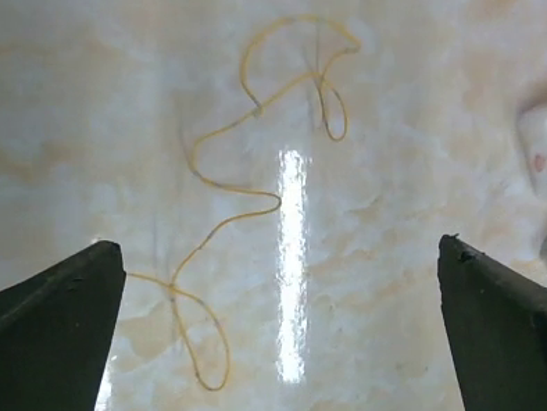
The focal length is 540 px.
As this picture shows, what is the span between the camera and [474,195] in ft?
1.225

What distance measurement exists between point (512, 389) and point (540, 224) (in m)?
0.336

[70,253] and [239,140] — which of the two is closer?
[70,253]

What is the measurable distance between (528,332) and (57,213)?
9.50 inches

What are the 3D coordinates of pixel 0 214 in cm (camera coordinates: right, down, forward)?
(-13.6, 0.4, 26.9)

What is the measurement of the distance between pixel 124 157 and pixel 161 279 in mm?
71

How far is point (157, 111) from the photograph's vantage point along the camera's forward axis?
28.9 centimetres

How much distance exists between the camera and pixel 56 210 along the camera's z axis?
27.8cm

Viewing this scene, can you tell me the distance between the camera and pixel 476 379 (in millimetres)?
119

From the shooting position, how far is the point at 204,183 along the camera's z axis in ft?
0.997

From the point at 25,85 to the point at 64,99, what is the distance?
1.9 centimetres

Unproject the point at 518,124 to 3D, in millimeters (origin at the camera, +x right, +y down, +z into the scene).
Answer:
(172, -57, 378)

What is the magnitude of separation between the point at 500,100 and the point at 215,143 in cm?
20.4

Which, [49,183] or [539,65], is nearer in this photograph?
[49,183]

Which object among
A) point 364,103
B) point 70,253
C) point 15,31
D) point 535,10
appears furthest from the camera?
point 535,10

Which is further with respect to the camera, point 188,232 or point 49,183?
point 188,232

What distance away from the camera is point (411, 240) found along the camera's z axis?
360 mm

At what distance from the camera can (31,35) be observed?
26.2 cm

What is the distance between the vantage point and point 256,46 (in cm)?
30.3

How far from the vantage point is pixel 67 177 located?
277 millimetres

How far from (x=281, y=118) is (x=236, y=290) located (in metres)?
0.104

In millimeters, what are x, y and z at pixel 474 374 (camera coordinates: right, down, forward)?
(45, 37, 121)

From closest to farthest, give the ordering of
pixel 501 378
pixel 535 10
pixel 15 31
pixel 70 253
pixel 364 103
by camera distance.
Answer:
pixel 501 378 → pixel 15 31 → pixel 70 253 → pixel 364 103 → pixel 535 10
